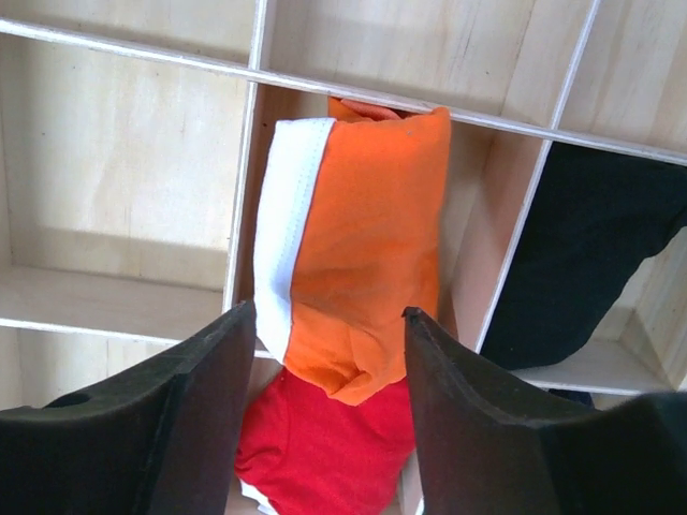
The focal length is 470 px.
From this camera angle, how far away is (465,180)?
22.4 cm

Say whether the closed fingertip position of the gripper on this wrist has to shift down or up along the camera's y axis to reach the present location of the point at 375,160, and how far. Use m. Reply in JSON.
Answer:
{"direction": "up", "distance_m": 0.050}

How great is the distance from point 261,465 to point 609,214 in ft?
0.652

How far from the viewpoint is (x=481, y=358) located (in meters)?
0.096

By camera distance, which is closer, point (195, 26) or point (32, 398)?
point (195, 26)

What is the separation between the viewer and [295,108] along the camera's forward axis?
20.6cm

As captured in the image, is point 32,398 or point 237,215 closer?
point 237,215

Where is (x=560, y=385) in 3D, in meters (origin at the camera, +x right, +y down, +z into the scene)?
(0.102, 0.060, 0.217)

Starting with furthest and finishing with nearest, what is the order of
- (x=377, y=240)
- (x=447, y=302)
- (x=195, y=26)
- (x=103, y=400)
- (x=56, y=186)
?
1. (x=447, y=302)
2. (x=56, y=186)
3. (x=195, y=26)
4. (x=377, y=240)
5. (x=103, y=400)

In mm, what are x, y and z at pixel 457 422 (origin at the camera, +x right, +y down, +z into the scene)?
(18, 25, 71)

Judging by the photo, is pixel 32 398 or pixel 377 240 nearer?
pixel 377 240

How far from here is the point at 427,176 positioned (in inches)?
6.29

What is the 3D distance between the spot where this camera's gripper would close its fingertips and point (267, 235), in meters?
0.037

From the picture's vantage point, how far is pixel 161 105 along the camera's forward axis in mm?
201

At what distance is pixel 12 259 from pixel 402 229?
188 millimetres

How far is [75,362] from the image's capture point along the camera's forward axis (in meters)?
0.247

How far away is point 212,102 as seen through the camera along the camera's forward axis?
202mm

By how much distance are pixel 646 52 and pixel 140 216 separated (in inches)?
9.60

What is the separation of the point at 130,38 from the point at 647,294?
0.924ft

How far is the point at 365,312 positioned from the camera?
17.5cm

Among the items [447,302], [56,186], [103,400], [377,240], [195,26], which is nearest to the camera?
[103,400]

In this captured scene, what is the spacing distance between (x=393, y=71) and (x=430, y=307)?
10.3 centimetres

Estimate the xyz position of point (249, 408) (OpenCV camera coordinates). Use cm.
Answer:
(-5.0, 8.0, 24.8)

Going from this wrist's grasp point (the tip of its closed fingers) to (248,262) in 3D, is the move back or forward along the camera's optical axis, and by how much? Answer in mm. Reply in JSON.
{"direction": "forward", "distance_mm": 53}

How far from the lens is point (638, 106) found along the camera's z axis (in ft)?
0.706

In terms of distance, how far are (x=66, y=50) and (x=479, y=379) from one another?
0.206m

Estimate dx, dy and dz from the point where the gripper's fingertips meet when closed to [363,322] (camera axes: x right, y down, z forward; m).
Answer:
(0.013, 0.006, 0.026)
